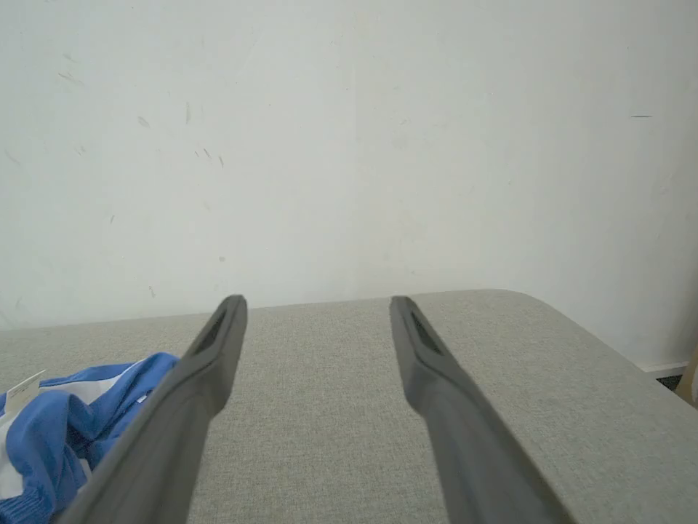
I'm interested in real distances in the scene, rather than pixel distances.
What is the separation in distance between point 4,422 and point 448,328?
1.323 feet

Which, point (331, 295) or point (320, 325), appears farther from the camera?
point (331, 295)

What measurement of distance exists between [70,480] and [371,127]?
1.629ft

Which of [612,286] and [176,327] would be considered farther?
[612,286]

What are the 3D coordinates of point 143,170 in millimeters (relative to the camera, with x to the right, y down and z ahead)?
(-297, -132, 494)

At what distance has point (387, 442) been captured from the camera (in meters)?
0.271

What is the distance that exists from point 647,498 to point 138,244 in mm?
627

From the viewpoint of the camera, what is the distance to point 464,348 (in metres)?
0.390

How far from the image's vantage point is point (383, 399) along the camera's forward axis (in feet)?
1.021

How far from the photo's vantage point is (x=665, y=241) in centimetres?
66.1

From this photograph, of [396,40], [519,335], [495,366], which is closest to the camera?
[495,366]

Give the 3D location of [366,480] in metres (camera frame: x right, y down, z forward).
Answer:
(0.011, 0.147, 0.242)

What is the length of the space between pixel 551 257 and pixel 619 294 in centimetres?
17.4

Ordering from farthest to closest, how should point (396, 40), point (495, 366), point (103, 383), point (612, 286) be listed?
point (612, 286), point (396, 40), point (495, 366), point (103, 383)

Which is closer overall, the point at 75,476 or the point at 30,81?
the point at 75,476

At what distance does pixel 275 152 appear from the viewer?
20.12 inches

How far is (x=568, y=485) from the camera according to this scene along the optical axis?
0.801 feet

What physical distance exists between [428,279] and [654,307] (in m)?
0.463

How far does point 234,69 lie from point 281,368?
15.26 inches

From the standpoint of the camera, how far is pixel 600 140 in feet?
1.869

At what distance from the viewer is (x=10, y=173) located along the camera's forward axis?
18.36 inches

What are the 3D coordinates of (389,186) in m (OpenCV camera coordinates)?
(0.060, -0.115, 0.556)

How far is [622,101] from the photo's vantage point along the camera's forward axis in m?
0.549
